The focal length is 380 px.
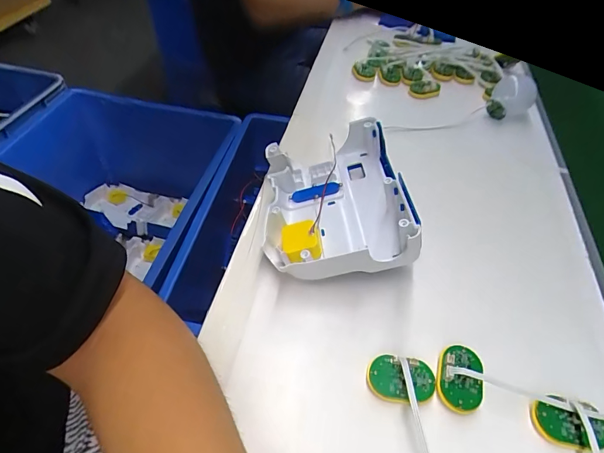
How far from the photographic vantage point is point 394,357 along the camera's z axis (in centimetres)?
31.8

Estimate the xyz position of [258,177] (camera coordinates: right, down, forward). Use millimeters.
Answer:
(-105, -119, 919)

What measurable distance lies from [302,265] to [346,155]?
0.21 meters

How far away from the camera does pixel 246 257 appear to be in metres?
0.39

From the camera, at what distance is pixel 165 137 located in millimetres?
936

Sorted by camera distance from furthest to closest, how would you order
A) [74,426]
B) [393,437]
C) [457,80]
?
[457,80]
[74,426]
[393,437]

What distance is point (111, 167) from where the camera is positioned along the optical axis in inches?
39.63

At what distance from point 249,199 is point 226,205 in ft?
0.20

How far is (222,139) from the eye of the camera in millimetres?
866

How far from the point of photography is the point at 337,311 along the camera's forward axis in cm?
35.7

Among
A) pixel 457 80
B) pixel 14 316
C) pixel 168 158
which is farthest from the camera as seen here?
pixel 168 158

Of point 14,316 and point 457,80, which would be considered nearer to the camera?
point 14,316

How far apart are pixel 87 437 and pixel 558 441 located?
1.532ft

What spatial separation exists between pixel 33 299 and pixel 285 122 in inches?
26.28

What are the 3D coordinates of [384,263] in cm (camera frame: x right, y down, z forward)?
(7.8, 3.5, 36.0)

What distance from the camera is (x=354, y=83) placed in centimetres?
66.3

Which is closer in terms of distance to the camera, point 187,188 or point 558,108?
point 558,108

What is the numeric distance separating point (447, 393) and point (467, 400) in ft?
0.05

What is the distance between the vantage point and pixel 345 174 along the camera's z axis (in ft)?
1.55

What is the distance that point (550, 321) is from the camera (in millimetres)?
463

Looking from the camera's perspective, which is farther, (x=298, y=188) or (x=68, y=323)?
(x=298, y=188)

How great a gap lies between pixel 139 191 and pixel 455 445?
95.9cm

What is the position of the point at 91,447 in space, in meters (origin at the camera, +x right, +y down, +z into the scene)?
(-0.235, 0.247, 0.426)
